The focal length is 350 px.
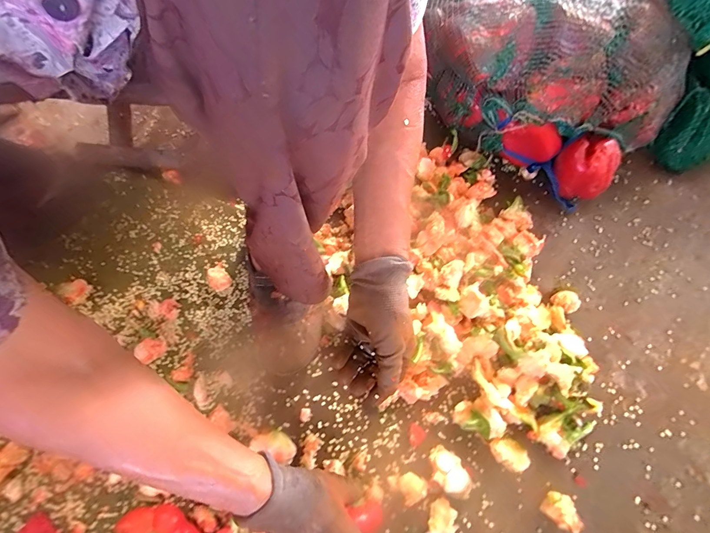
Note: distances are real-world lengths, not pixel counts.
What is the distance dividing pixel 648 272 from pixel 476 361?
322 mm

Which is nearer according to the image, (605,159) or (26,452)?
(26,452)

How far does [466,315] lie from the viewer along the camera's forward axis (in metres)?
0.447

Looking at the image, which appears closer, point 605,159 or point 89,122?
point 605,159

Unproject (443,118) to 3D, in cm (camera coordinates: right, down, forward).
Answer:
(14.1, -23.6, 55.2)

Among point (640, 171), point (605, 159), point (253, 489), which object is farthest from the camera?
point (640, 171)

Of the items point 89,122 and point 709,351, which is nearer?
point 709,351

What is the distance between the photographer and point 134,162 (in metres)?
0.558

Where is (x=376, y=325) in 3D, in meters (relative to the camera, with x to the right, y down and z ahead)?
(0.021, 0.059, 0.341)

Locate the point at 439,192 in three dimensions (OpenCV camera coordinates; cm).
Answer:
(12.3, -10.8, 50.6)

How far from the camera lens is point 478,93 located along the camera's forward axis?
0.473 m

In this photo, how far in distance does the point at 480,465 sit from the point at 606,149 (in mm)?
462

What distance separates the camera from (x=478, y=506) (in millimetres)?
418

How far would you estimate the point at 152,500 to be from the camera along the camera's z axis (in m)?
0.395

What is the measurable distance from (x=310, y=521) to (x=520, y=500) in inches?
10.61

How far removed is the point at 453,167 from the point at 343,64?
442mm

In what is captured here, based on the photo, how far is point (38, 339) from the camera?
8.43 inches

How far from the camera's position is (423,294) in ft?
1.554

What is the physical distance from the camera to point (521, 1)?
422 mm

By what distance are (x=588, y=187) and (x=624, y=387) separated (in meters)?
0.283

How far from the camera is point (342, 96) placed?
0.154 meters

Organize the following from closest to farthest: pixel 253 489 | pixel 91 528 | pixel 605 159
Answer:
pixel 253 489
pixel 91 528
pixel 605 159

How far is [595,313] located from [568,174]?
0.210m
